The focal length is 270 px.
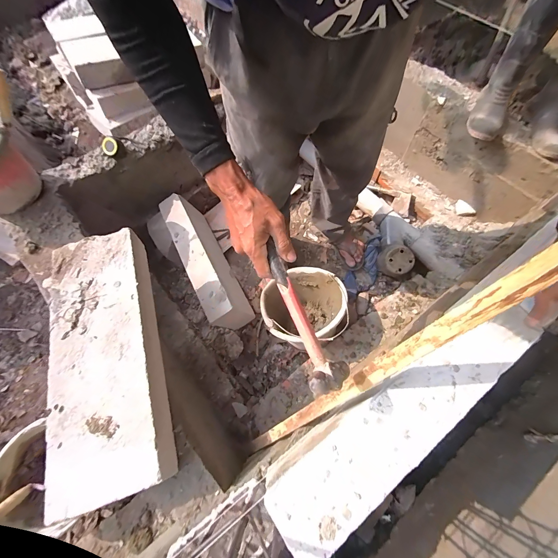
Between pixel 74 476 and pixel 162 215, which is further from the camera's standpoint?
pixel 162 215

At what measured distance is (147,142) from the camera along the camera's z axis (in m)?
0.939

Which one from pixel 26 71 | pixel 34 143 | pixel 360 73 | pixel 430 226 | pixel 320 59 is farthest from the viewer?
pixel 26 71

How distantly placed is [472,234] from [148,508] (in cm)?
142.4

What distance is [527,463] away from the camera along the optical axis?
40.08 inches

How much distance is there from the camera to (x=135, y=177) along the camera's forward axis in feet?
3.187

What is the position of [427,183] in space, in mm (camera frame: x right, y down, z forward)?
(645, -415, 1156)

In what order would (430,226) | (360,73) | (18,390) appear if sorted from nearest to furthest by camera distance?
(360,73) → (18,390) → (430,226)

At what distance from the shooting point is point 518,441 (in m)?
1.130

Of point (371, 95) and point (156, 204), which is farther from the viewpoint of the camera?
point (156, 204)

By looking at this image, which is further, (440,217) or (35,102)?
(35,102)

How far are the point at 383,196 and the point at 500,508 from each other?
1.285 m

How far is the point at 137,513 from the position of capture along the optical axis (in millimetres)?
724

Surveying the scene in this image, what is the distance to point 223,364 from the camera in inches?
38.03

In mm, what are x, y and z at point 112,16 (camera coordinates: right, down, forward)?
(-171, -270, 273)

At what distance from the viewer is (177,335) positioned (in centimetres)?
91.8

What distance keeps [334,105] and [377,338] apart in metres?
0.721

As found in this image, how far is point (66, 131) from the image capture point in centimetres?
127.3

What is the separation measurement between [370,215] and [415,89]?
475 millimetres

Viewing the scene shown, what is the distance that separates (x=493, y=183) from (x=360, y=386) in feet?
3.234

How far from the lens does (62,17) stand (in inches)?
45.28

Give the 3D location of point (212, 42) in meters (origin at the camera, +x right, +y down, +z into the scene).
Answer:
(-0.108, -0.385, 0.433)

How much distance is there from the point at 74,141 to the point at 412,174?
156.8 cm
